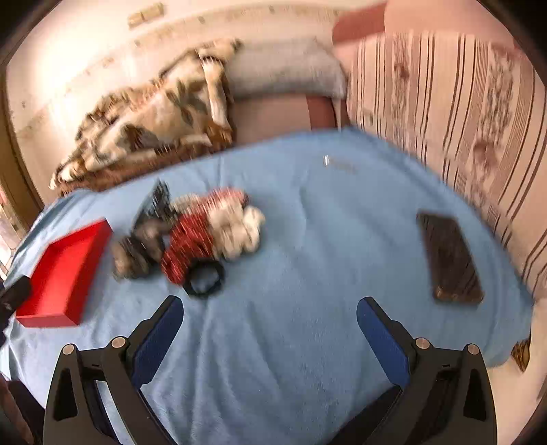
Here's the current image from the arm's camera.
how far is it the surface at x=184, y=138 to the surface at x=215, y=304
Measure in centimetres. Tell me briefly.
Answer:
The distance is about 52.8 centimeters.
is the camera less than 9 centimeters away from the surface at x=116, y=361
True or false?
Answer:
true
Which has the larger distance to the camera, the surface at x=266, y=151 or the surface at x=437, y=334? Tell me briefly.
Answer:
It would be the surface at x=266, y=151.
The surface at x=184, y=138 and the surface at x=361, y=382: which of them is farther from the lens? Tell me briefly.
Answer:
I think the surface at x=184, y=138.
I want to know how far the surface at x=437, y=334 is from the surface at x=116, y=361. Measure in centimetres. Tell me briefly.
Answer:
That's roughly 24.3 centimeters.
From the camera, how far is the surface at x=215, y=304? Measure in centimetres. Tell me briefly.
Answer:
21.6 centimeters.
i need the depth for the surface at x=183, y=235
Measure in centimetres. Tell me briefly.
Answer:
Roughly 23.7 centimeters.
